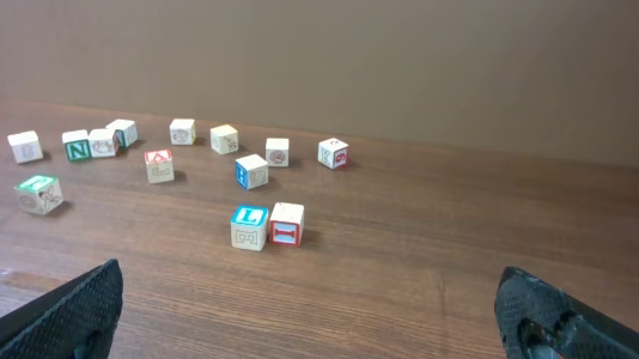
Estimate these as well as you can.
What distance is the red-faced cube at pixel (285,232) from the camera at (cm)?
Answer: It's about 38.0 cm away.
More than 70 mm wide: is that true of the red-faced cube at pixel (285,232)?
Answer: no
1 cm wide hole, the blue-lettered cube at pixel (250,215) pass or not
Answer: no
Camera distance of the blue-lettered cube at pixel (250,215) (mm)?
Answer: About 378 mm from the camera.
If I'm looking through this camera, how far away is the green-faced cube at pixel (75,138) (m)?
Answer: I'd say 0.515 m.
